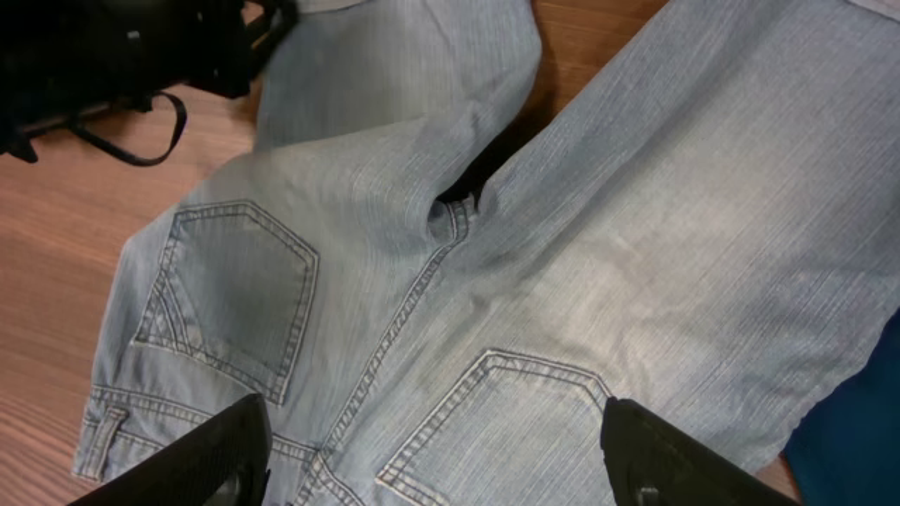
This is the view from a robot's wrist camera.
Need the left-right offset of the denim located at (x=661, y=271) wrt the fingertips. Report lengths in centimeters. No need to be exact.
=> 13 to the right
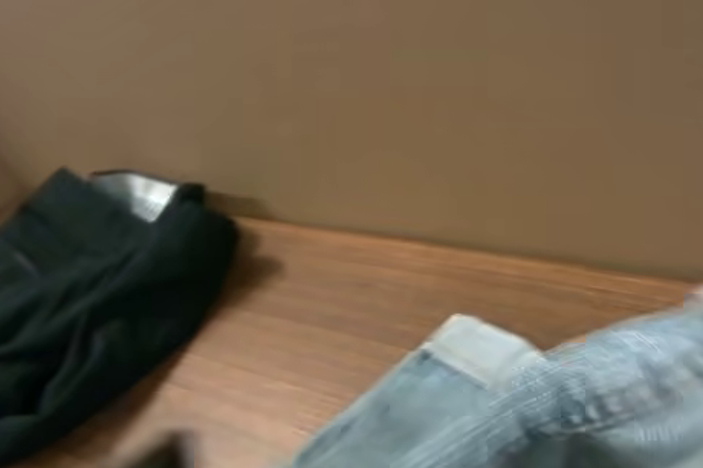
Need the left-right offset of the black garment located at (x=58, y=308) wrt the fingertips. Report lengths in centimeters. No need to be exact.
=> 23 to the left
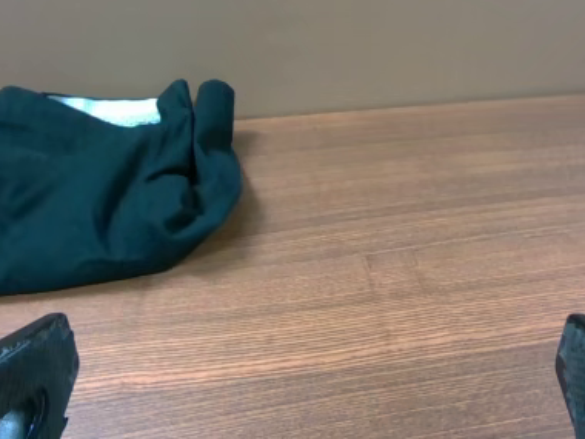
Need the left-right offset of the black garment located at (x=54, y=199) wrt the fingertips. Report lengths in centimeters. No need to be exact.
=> 21 to the left
